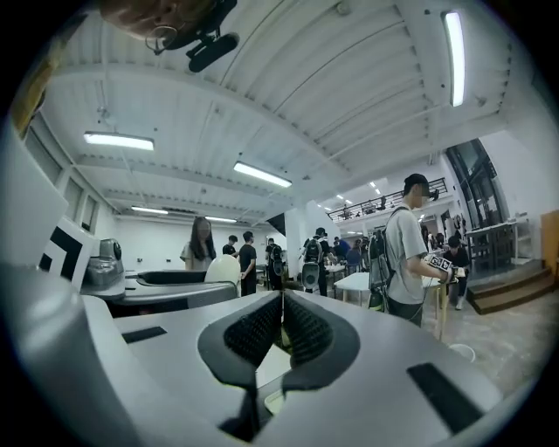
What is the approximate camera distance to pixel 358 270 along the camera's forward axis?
3570 millimetres

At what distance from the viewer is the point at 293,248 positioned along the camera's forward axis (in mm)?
4363

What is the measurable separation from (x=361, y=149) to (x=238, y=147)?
92.32 inches

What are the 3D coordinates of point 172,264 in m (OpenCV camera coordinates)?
(-4.188, 1.590, 3.976)

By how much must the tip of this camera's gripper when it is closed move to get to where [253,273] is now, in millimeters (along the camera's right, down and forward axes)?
(-621, 1027, 2547)

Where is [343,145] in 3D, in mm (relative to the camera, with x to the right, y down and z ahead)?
(1116, -1438, 2098)

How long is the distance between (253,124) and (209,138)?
76.2 centimetres

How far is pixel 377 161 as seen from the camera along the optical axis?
240.5 centimetres

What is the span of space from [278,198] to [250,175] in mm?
1268

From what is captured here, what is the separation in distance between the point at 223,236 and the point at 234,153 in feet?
11.852

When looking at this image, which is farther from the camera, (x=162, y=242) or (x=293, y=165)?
(x=162, y=242)

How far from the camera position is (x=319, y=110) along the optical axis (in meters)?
1.449

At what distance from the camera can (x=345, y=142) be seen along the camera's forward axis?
2.033m

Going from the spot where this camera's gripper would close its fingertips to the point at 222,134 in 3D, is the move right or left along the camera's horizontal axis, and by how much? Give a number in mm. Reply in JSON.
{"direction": "left", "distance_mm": 933}

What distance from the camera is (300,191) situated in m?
3.849

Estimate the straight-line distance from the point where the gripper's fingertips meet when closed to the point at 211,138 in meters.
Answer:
2.421

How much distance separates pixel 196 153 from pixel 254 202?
246.7cm

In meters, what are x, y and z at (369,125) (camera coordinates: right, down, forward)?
(1.384, -1.581, 1.603)

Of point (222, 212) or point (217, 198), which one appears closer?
point (217, 198)

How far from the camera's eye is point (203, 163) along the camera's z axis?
7.405 feet

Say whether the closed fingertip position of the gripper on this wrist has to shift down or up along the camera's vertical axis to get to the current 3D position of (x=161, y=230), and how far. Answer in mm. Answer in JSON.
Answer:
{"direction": "down", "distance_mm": 247}

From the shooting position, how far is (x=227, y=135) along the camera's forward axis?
5.702ft

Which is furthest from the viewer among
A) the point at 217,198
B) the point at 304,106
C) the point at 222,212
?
the point at 222,212

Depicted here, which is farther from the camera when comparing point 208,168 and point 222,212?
point 222,212

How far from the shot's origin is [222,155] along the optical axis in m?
2.146

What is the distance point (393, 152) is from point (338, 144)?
4.507ft

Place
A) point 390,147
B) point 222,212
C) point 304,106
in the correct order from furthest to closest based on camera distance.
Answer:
point 222,212 → point 390,147 → point 304,106
